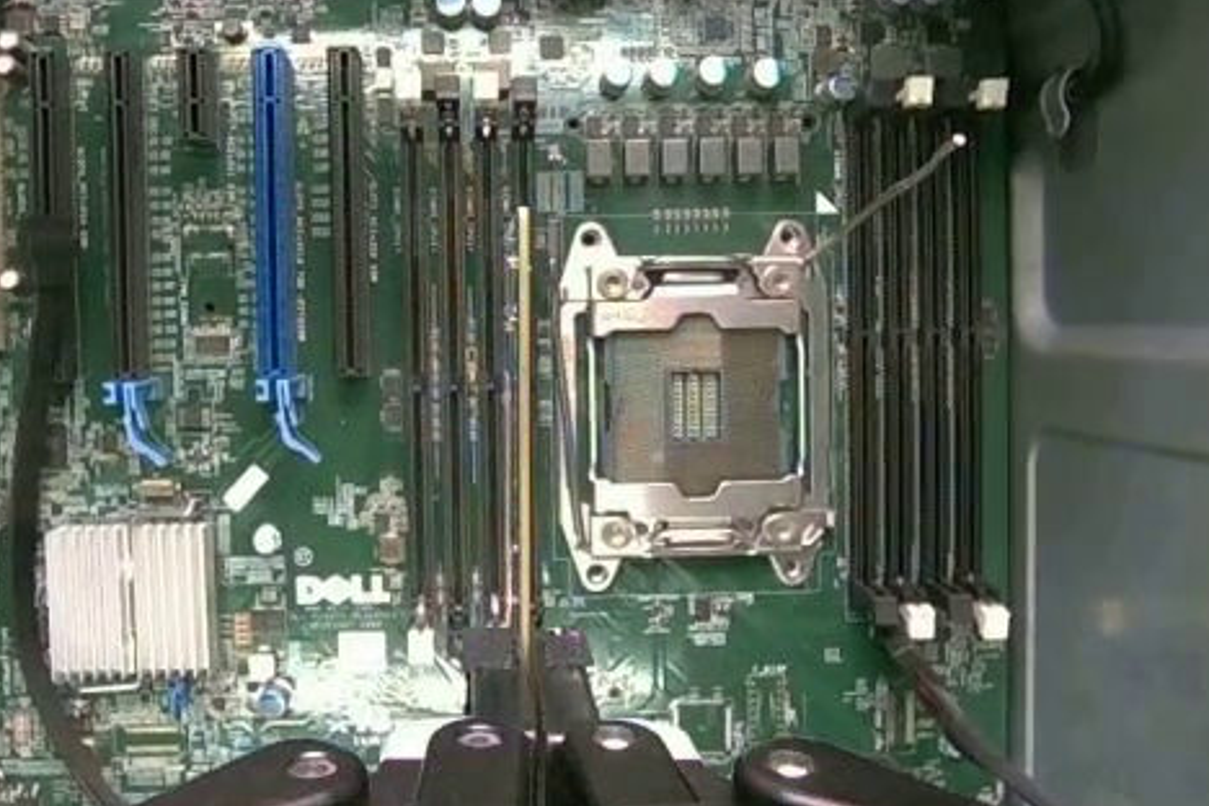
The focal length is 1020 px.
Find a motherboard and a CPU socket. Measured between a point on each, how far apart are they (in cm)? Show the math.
Motherboard: pixel (515, 298), depth ≈ 28.4 cm
CPU socket: pixel (693, 357), depth ≈ 28.5 cm
Difference in the image plane ≈ 5.2 cm
Depth difference = 28.5 − 28.4 = 0.1 cm
Straight-line distance = √(difference in the image plane² + depth difference²) = √(5.2² + 0.1²) = 5.2 cm
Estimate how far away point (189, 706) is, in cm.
28.7
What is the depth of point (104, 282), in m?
0.284
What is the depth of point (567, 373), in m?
0.285
